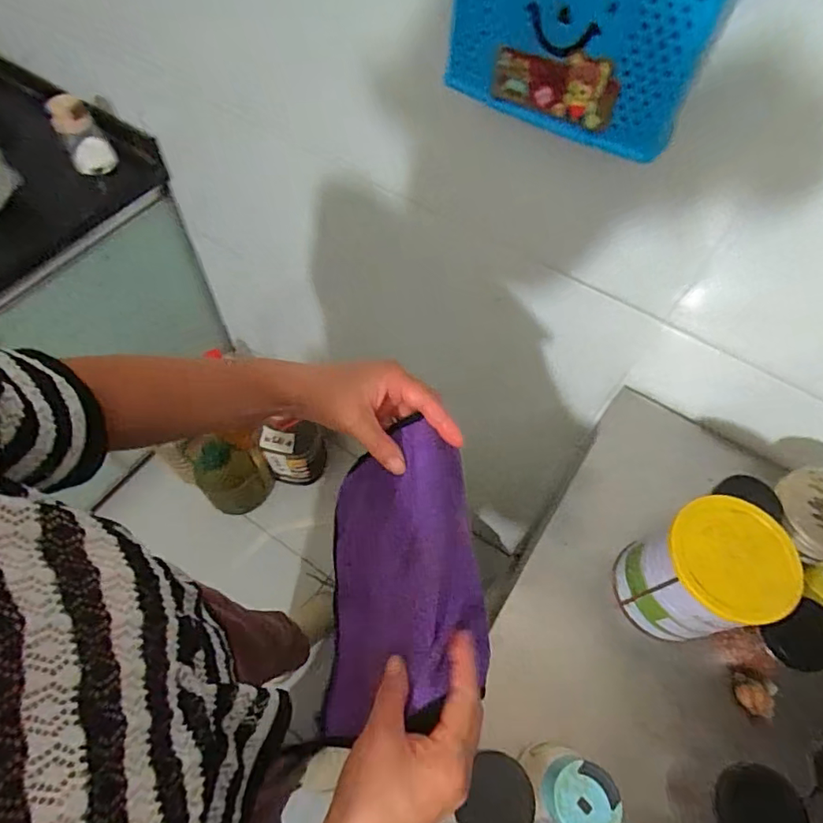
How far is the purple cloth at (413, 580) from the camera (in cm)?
38.6
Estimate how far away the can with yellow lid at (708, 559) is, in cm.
47.0
